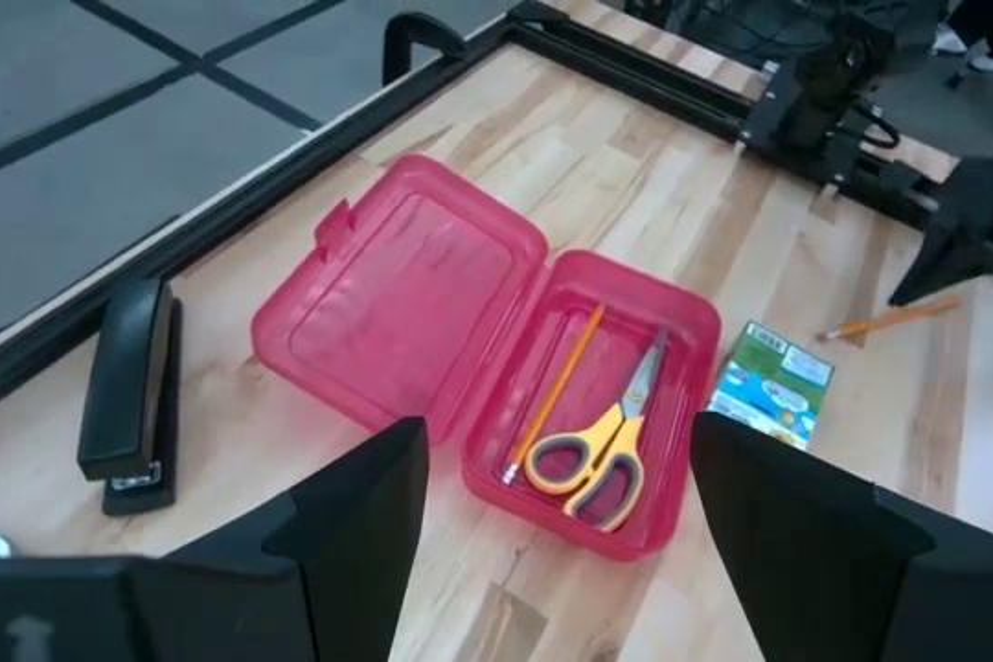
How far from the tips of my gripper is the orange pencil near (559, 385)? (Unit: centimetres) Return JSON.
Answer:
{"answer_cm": 32.5}
